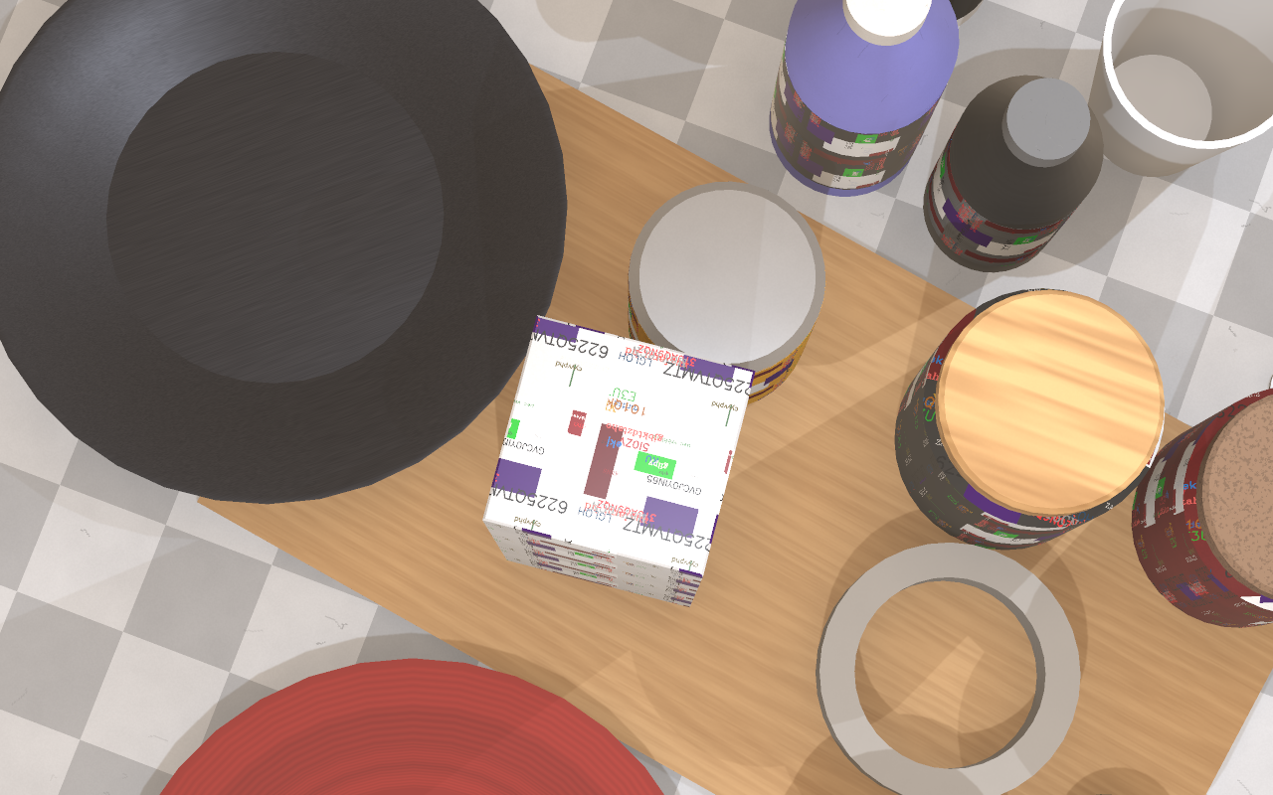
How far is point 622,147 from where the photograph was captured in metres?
1.156

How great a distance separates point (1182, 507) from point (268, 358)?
0.375 m

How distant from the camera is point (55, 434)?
114.2 cm

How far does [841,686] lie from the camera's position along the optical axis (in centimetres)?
110.4

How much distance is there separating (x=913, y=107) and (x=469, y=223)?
0.214 meters

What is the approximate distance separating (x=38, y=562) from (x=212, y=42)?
8.92 inches

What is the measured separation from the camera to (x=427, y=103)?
1.151 m

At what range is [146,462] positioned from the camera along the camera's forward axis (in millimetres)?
1117

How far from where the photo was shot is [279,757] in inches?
43.77

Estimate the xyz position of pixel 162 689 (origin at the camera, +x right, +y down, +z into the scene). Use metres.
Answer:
(-0.192, 0.119, 1.129)

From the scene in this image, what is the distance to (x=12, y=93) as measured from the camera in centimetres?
113.5

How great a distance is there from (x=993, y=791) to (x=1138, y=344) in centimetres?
20.1

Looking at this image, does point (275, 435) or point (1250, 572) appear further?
point (275, 435)

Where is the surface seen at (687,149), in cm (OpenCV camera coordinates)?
(2.1, -10.3, 115.8)

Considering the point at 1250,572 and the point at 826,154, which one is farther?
the point at 826,154

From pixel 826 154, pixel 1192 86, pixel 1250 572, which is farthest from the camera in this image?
pixel 1192 86

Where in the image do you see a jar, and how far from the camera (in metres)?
(1029, 419), 1.005 metres

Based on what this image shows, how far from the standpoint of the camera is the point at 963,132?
3.416ft

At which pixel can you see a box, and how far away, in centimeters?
[616, 460], 94.1 centimeters
